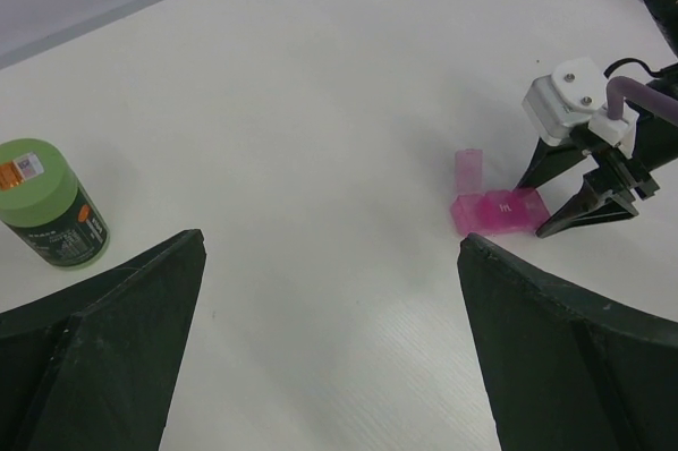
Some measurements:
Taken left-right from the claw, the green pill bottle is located seven inches left.
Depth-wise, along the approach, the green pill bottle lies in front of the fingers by three inches.
